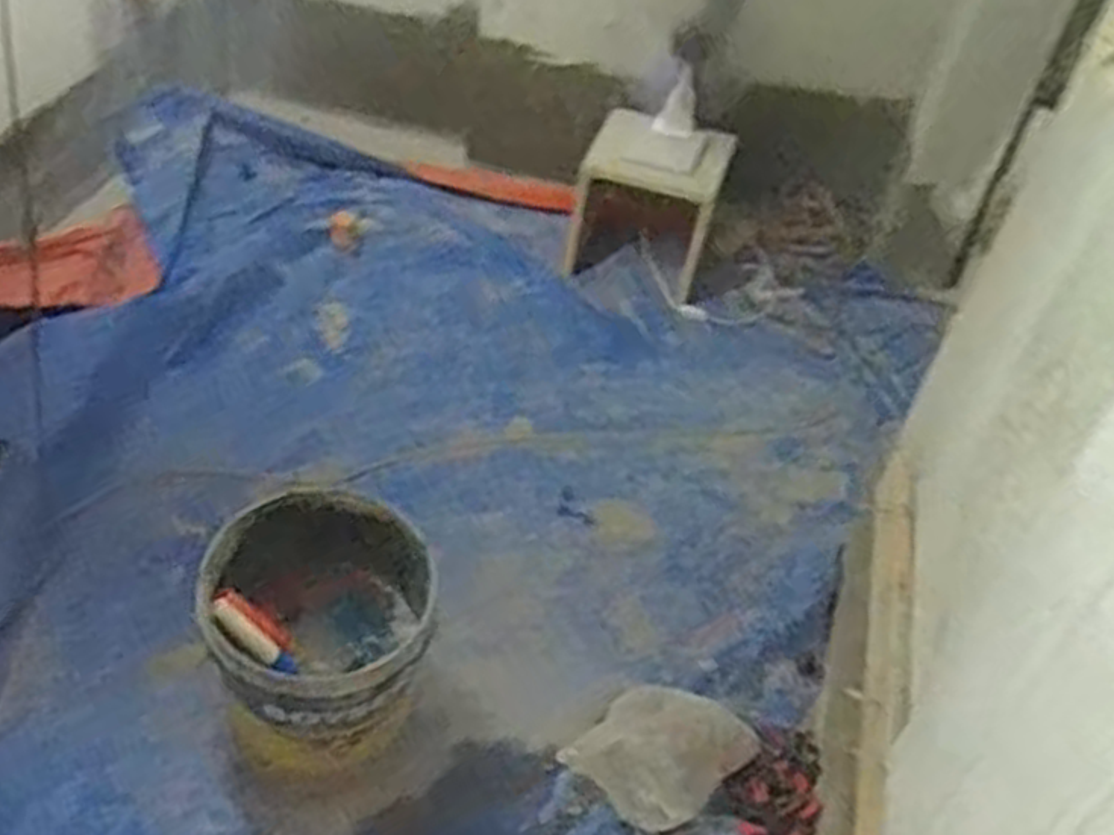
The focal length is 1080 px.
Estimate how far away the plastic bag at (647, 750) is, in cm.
154.8
